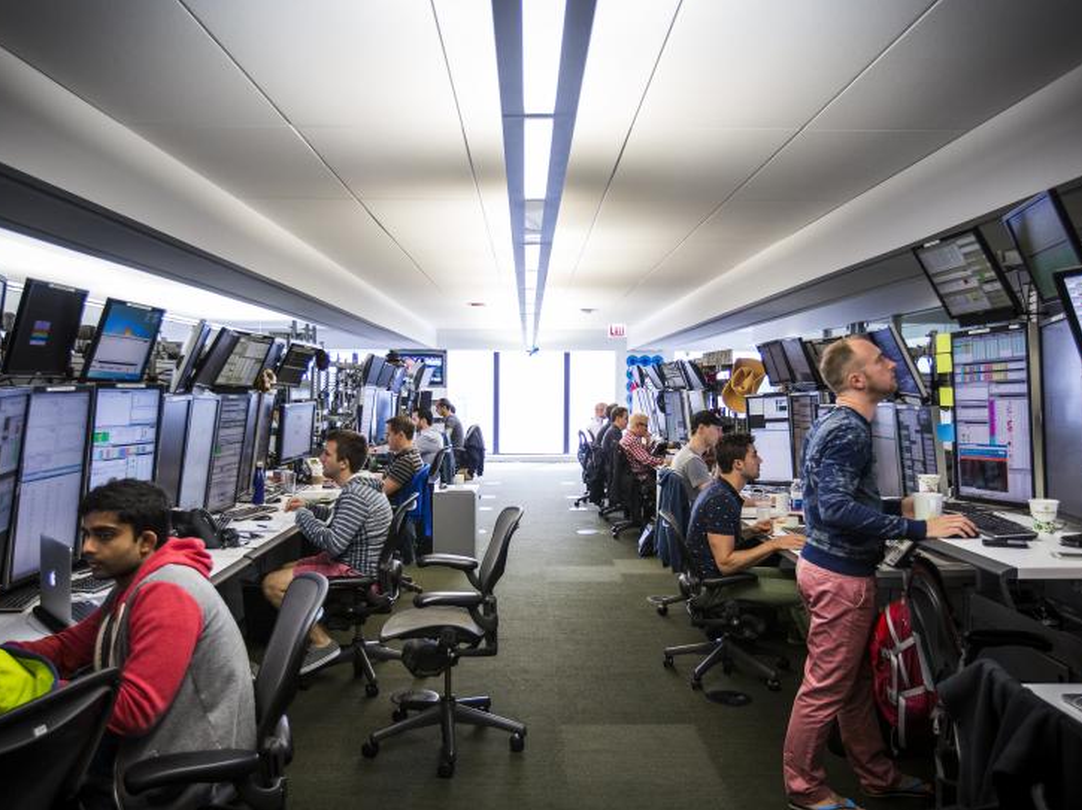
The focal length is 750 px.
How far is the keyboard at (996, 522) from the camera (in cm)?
268.8
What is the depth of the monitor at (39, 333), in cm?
242.8
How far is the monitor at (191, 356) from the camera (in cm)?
369.1
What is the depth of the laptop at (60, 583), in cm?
208.2
